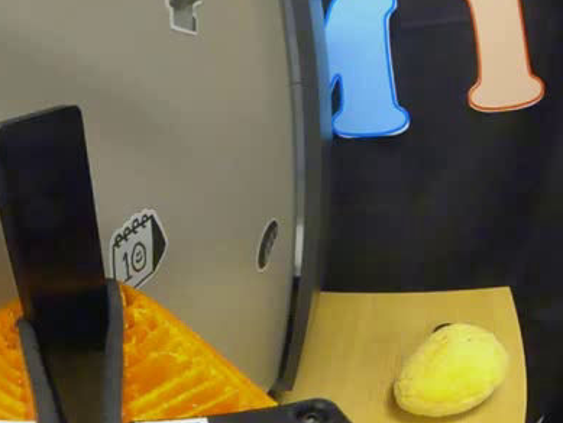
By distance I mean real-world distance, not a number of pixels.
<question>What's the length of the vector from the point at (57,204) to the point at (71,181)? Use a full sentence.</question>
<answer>The Euclidean distance from the point at (57,204) to the point at (71,181) measures 0.008 meters.</answer>
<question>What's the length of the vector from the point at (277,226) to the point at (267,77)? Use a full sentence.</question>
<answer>The Euclidean distance from the point at (277,226) to the point at (267,77) measures 0.130 meters.</answer>
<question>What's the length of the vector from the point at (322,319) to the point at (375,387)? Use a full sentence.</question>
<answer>The Euclidean distance from the point at (322,319) to the point at (375,387) measures 0.224 meters.</answer>
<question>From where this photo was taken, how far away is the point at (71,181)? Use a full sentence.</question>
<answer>The point at (71,181) sits 0.110 meters from the camera.</answer>
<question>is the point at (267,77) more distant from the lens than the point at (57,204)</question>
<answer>yes</answer>
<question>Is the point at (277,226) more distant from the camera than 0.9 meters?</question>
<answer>no</answer>
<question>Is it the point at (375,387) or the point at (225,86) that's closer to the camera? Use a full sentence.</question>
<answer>Looking at the point at (375,387) and the point at (225,86), what sits nearer the lens is the point at (225,86).</answer>
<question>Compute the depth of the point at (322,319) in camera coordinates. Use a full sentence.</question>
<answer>The distance between the camera and the point at (322,319) comes out to 0.849 meters.</answer>
